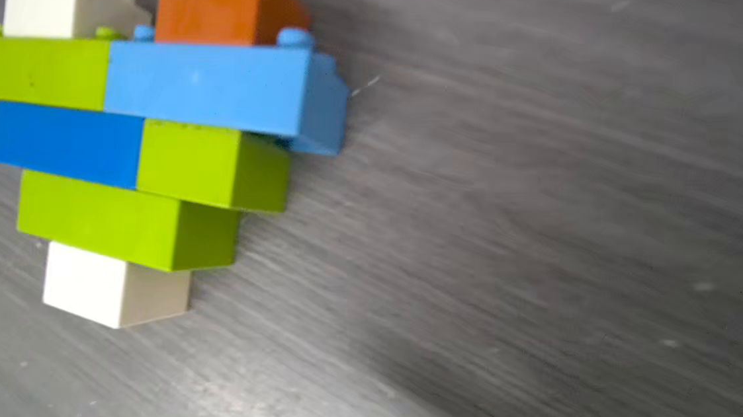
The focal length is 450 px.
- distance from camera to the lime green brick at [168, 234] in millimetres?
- about 123 mm
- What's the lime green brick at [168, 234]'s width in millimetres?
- about 19 mm
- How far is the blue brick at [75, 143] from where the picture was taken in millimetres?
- about 131 mm
